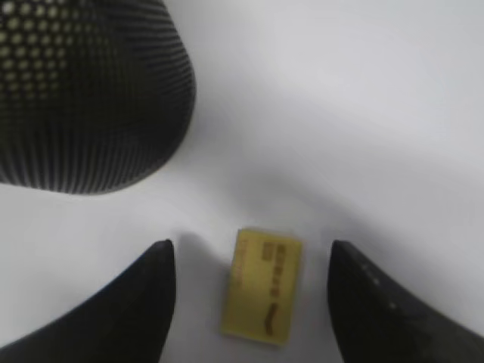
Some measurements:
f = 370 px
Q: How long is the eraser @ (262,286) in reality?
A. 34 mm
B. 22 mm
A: A. 34 mm
